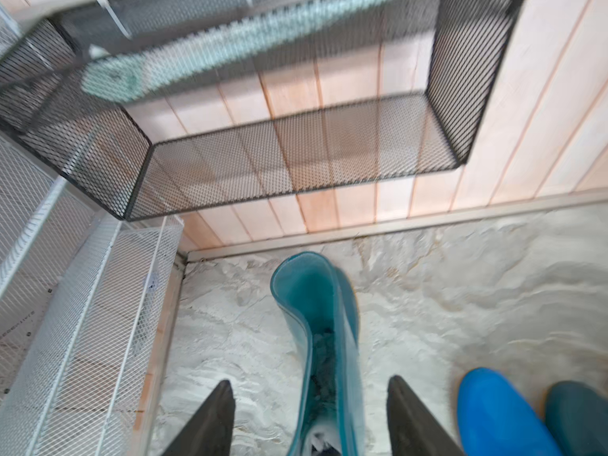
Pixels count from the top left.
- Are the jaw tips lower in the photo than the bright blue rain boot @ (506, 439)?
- no
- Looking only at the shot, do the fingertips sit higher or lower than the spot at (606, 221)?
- lower
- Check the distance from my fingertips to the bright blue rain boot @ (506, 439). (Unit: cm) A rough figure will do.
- 33 cm
